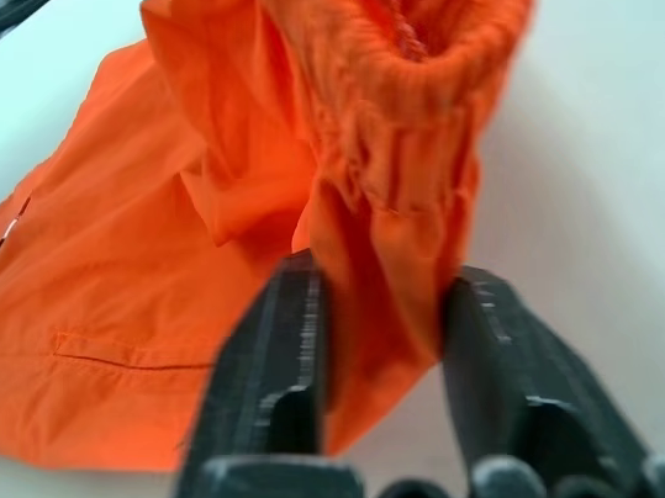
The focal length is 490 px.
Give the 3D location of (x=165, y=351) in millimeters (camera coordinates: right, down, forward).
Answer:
(-59, 36, 173)

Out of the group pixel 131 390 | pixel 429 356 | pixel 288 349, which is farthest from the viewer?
pixel 131 390

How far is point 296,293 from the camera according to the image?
0.246ft

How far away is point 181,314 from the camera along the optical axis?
17.9 centimetres

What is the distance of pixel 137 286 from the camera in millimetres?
189

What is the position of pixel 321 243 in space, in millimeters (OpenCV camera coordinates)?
(-2, -1, 81)

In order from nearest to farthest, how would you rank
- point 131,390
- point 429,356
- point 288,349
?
point 288,349 < point 429,356 < point 131,390

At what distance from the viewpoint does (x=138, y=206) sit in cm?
20.0

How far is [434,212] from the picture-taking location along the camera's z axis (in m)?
0.070

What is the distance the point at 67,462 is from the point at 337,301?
144mm

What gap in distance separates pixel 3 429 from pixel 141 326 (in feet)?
0.221

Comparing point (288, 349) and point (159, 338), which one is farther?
point (159, 338)

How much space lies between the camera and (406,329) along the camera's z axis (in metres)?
0.087

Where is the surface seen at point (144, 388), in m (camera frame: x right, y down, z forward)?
(-0.063, 0.047, 0.166)

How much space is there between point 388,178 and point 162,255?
146mm

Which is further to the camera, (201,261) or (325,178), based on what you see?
(201,261)

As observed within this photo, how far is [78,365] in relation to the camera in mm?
175

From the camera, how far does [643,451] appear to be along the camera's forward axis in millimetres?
59

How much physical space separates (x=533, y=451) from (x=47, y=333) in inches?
7.11

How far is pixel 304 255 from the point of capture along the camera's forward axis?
0.088 metres

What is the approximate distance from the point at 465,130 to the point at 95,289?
6.79 inches
